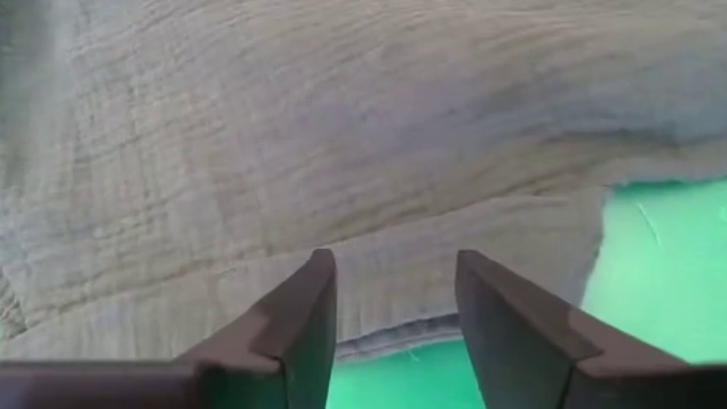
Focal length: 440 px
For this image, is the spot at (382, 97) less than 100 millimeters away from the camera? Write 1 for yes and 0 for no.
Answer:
0
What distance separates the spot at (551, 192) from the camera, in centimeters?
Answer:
14.4 centimeters
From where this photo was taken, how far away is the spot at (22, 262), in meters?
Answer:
0.201 meters
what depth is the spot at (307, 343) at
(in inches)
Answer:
2.8 inches
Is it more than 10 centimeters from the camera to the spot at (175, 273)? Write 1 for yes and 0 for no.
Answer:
1
